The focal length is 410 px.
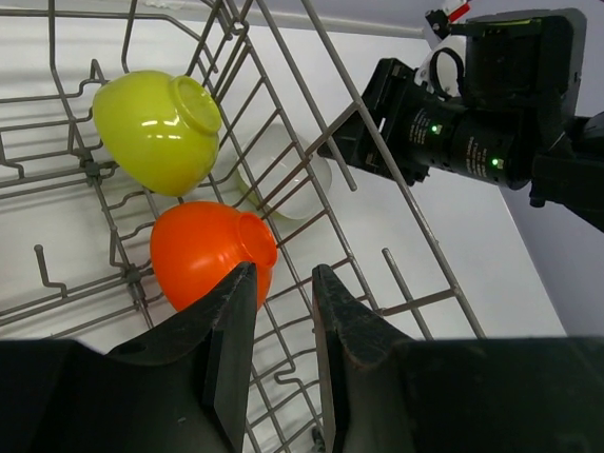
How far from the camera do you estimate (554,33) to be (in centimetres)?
25.0

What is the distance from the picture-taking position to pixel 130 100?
29.8cm

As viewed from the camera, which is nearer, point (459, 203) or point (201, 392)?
point (201, 392)

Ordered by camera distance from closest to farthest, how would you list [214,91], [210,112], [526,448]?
[526,448], [210,112], [214,91]

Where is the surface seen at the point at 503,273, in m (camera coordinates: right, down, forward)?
(0.318, 0.074, 0.648)

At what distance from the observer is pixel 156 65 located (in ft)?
1.508

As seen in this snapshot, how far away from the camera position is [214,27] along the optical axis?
0.524m

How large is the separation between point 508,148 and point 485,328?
37.4cm

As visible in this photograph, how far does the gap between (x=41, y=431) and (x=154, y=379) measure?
16 millimetres

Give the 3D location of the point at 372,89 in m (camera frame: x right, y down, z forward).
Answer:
(0.064, -0.125, 0.372)

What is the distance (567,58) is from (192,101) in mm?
261

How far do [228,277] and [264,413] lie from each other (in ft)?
0.952

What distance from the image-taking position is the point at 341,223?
0.517 m

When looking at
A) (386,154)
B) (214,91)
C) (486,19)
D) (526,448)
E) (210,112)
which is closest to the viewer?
(526,448)

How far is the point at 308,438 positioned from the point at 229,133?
29.2 cm

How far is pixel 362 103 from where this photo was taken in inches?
9.30

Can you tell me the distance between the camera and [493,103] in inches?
11.38

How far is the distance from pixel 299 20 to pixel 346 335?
619 mm

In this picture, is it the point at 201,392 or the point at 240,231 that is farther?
the point at 240,231

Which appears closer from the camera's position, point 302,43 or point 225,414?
point 225,414

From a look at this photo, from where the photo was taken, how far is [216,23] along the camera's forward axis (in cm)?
53.0

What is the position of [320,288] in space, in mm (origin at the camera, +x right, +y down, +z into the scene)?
(5, 17, 114)

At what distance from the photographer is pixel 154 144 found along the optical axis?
0.303m
